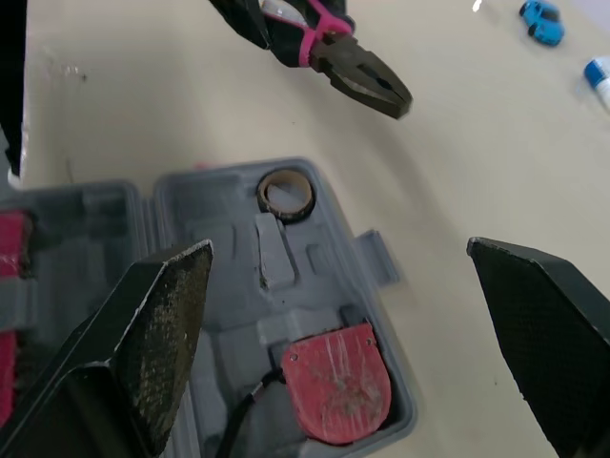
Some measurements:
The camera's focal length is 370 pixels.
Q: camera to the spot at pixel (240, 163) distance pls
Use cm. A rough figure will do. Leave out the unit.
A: 30
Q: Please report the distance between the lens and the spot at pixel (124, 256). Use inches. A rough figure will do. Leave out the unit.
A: 9
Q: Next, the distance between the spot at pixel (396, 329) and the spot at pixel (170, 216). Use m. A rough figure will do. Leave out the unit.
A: 0.16
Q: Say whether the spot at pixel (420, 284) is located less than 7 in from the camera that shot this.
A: Nope
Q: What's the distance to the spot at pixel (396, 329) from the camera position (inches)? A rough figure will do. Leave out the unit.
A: 10
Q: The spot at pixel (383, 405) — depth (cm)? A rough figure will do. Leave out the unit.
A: 20
